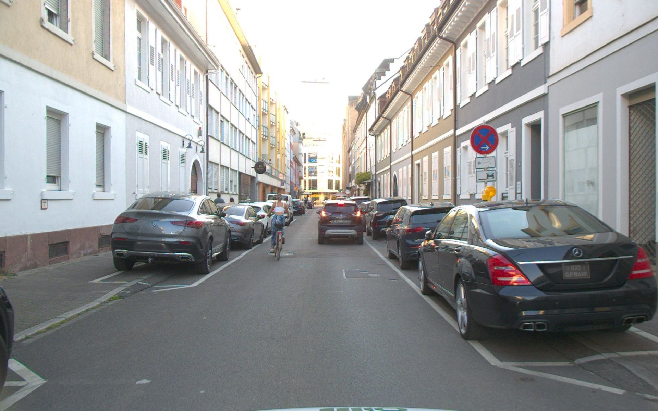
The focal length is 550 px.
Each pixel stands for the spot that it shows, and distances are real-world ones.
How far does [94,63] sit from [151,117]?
4.77 m

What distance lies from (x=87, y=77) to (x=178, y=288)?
6827 millimetres

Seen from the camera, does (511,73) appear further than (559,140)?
Yes

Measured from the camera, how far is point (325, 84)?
26.0 meters

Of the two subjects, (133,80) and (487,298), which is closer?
(487,298)

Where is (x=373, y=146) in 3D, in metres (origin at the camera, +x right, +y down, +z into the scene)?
(4.36, -5.94, 62.15)

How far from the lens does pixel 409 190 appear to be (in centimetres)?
3560

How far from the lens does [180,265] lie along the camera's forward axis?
40.3 ft

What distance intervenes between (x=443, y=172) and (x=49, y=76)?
58.8 feet

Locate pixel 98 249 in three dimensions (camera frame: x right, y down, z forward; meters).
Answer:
(-6.26, 1.20, 14.69)

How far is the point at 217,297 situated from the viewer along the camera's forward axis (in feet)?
30.5

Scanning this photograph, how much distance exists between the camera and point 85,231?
13927 millimetres

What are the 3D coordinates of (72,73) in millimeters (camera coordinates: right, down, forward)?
(-6252, -2939, 13217)

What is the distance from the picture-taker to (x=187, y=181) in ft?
79.1

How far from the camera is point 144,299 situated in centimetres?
926

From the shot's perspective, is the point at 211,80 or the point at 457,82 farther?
the point at 211,80

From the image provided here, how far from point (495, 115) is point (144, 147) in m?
11.5

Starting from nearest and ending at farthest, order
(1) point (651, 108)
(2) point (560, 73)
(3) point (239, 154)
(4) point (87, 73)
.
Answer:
(1) point (651, 108)
(2) point (560, 73)
(4) point (87, 73)
(3) point (239, 154)

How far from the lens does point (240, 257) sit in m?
16.2

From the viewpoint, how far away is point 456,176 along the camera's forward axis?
22844 mm

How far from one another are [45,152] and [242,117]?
29.1m

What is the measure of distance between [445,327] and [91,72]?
1162cm

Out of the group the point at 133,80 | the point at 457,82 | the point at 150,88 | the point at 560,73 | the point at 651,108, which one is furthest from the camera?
the point at 457,82
